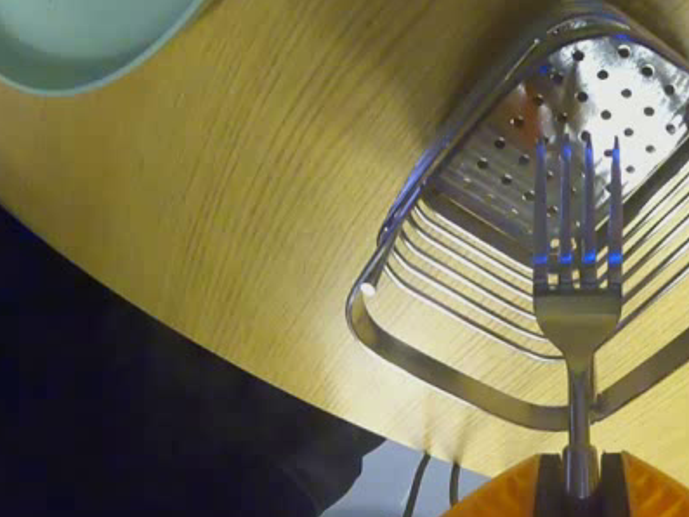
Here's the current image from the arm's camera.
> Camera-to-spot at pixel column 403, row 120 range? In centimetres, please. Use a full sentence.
The spot at pixel column 403, row 120 is at a depth of 20.8 cm.
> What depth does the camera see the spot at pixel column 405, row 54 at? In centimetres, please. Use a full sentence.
In camera coordinates, the spot at pixel column 405, row 54 has a depth of 19.4 cm.
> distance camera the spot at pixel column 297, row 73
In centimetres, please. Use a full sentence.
The spot at pixel column 297, row 73 lies at roughly 21.2 cm from the camera.
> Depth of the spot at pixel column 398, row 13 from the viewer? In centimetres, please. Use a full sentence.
In camera coordinates, the spot at pixel column 398, row 13 has a depth of 18.5 cm.
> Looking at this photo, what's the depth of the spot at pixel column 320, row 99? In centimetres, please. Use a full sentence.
In this image, the depth of the spot at pixel column 320, row 99 is roughly 21.4 cm.
